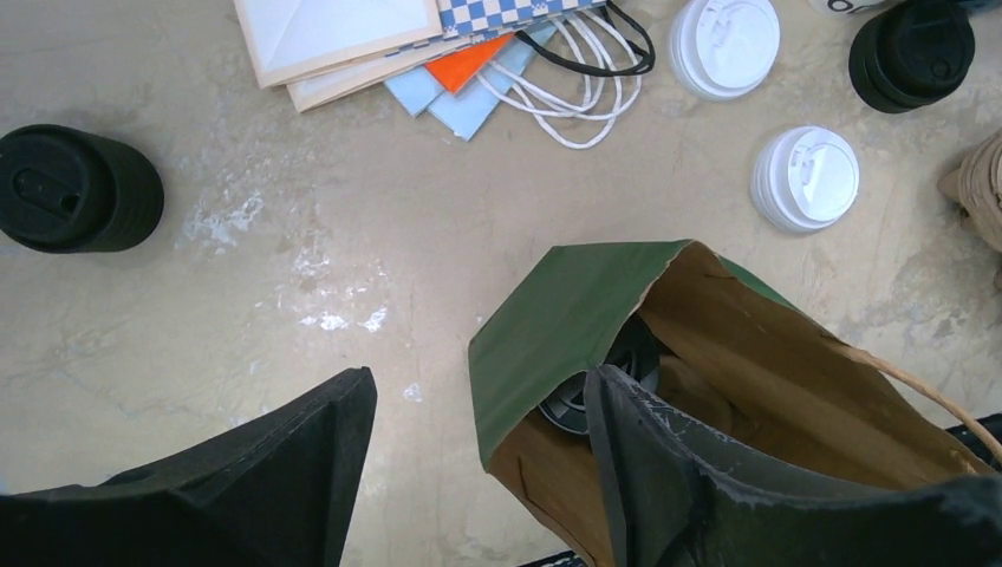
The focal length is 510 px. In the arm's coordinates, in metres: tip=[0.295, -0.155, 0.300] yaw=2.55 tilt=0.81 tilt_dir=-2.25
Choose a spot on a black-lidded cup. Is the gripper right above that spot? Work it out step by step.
Black-lidded cup: pixel (82, 188)
Spot straight below the gripper: (467, 307)
Offset right in the image: about -0.259 m
Offset up in the image: about 0.085 m
Image right, in the arm's axes = (cos(yaw), sin(yaw)) = (cos(2.55), sin(2.55)) = (-0.830, 0.558)
Image up, in the arm's axes = (-sin(yaw), cos(yaw)) = (-0.558, -0.830)
Move = offset right * image right + offset up * image up = -0.259 * (-0.830, 0.558) + 0.085 * (-0.558, -0.830) = (0.168, -0.215) m
Goal = tip + move = (0.295, -0.155) + (0.168, -0.215) = (0.463, -0.370) m
Distance to move = sqrt(0.168^2 + (-0.215)^2) = 0.273 m
Lined up (within 0.02 m)? 0.273 >= 0.02, so no
